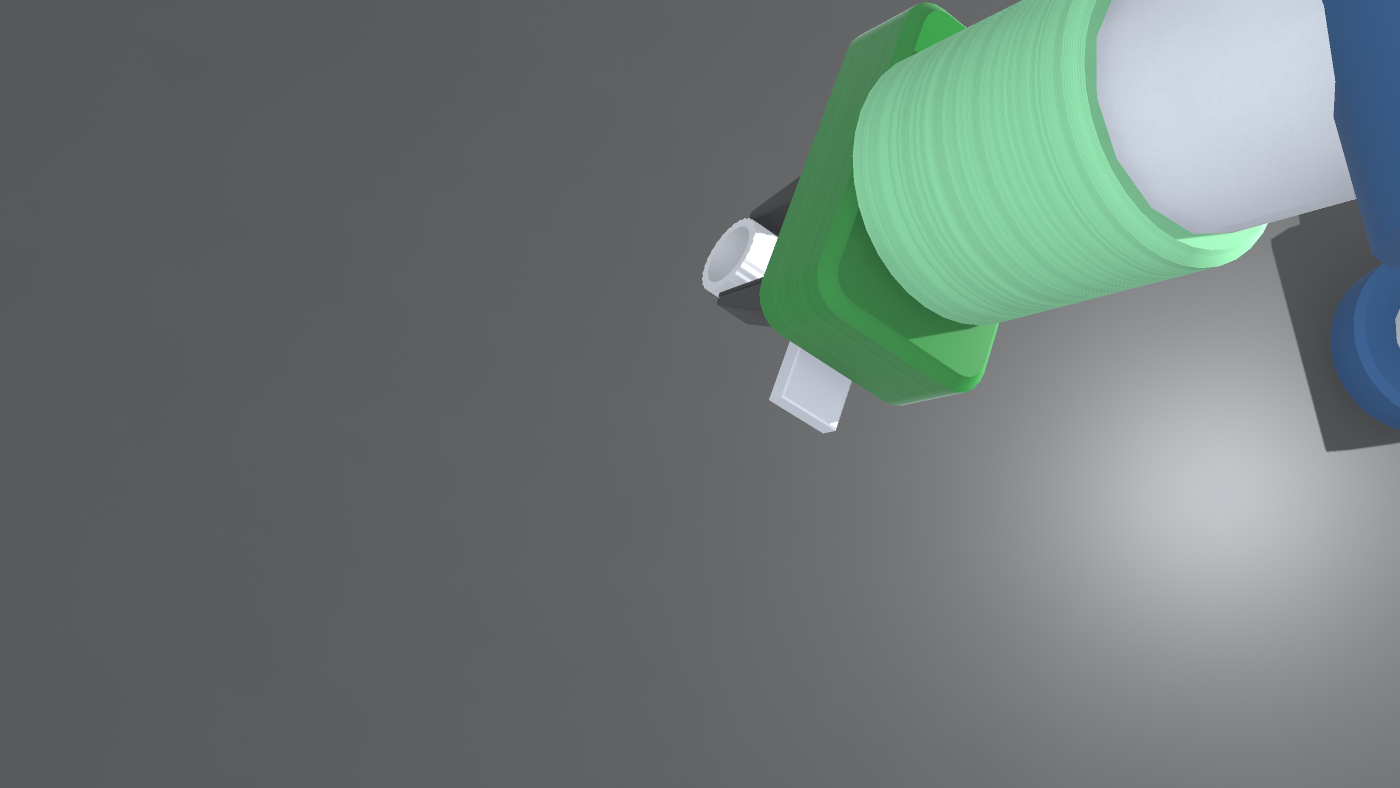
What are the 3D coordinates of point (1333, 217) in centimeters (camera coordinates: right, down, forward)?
(34.1, -9.5, 80.1)

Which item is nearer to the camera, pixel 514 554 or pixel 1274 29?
pixel 1274 29

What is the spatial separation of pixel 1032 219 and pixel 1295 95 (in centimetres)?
6.0

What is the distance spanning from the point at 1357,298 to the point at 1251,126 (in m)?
0.56

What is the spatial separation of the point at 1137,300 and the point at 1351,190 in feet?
1.76

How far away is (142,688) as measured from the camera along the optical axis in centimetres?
73.0

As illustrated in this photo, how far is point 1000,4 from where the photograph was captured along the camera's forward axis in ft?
2.70

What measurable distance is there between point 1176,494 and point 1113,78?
0.53 meters

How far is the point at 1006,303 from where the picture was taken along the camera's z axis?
0.33 m

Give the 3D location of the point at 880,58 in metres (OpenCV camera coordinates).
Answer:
(0.044, -0.081, 0.358)

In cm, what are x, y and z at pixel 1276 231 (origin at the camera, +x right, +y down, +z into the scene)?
(30.9, -8.7, 79.8)

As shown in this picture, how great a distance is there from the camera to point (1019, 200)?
0.30 m

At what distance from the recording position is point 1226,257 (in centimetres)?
29.8

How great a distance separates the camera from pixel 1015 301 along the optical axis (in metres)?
0.33

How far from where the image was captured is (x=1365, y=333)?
0.75 metres

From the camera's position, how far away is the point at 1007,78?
294 mm

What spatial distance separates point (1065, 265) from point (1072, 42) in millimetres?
46

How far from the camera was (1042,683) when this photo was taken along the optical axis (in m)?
0.74

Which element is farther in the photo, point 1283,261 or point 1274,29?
point 1283,261

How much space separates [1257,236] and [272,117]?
2.001ft

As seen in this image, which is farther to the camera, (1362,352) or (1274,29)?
(1362,352)
